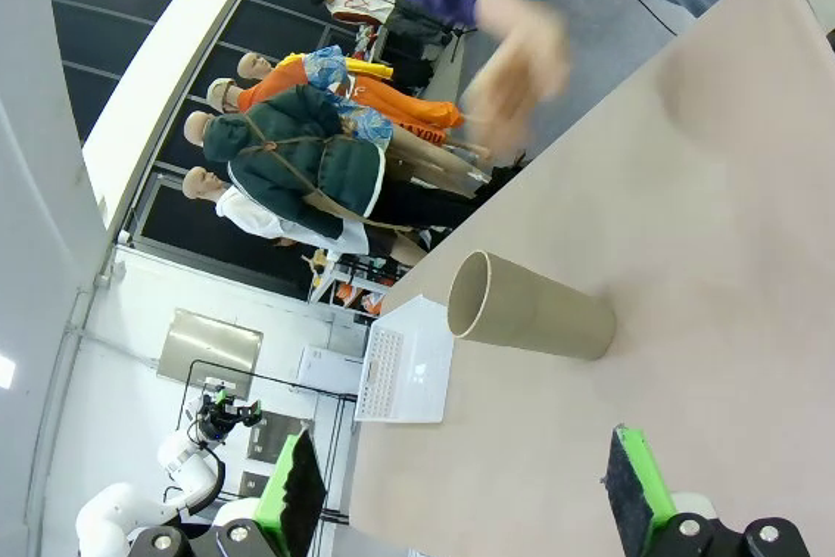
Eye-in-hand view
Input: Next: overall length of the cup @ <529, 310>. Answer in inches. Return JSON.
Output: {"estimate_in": 6.7}
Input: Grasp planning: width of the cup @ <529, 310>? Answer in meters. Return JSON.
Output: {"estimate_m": 0.072}
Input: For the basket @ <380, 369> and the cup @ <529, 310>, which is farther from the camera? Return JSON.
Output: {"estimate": "basket"}
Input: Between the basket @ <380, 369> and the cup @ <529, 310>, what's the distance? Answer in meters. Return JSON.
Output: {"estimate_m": 0.625}
